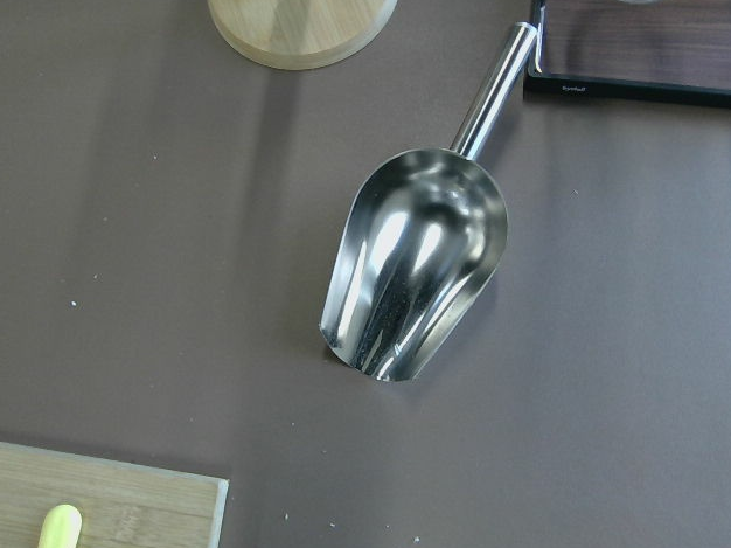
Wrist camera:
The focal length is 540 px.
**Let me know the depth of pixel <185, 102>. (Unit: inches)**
About 16.1 inches.

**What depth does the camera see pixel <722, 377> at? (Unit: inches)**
About 13.1 inches.

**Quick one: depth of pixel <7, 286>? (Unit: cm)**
About 38.5 centimeters.

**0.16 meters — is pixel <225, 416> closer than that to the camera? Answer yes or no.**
No.

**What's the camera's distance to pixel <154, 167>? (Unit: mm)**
About 398 millimeters.

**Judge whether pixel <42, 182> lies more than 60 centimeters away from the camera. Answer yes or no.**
No.

